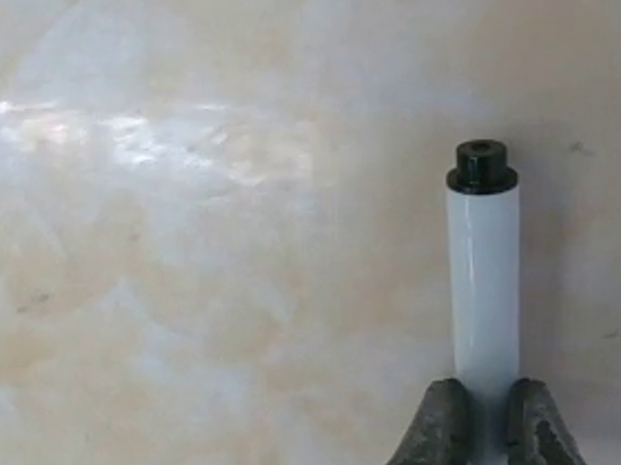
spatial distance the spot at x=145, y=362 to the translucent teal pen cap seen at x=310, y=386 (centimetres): not in the image
pixel of the thin white pen: x=482, y=286
